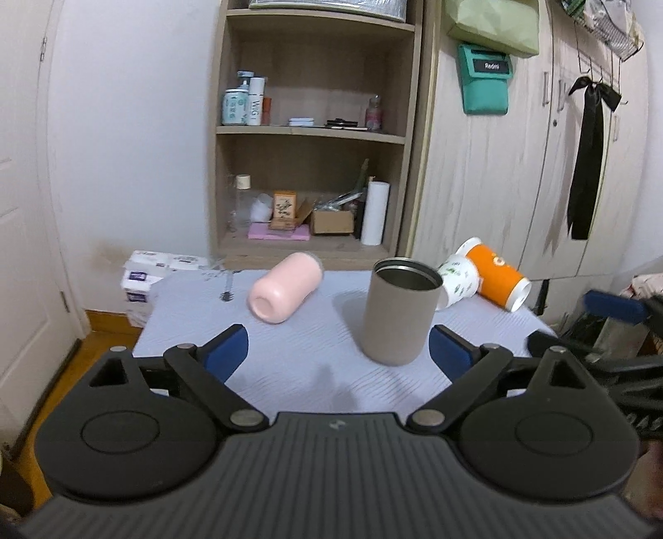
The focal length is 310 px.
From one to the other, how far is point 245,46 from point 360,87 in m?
0.395

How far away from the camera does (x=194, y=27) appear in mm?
770

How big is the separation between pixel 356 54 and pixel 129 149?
0.873 meters

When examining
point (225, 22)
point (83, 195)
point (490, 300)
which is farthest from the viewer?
point (83, 195)

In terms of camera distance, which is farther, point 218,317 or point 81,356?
point 81,356

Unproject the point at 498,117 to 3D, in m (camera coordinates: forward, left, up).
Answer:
(0.643, -0.408, 0.353)

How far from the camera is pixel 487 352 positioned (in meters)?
0.096

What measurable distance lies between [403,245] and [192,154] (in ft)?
2.549

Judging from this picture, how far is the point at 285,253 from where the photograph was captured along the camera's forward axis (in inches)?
31.14

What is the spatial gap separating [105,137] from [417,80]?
3.603ft

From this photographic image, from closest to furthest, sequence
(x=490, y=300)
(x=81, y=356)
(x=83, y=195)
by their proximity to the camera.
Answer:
(x=490, y=300), (x=83, y=195), (x=81, y=356)

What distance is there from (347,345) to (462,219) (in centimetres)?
53.9

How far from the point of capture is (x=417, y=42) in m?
0.607

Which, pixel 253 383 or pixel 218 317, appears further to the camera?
pixel 218 317

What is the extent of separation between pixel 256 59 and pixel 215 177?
440 millimetres

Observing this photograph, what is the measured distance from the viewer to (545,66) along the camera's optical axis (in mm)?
585

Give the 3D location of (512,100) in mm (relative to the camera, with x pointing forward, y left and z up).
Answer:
(626, -455, 404)

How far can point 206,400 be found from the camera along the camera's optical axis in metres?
0.065

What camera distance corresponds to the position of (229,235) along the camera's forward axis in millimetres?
848

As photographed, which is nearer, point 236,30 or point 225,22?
point 225,22

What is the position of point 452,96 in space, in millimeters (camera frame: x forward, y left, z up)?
(614, -271, 375)

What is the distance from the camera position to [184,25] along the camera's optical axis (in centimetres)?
75.8

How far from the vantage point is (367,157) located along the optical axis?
3.206 ft
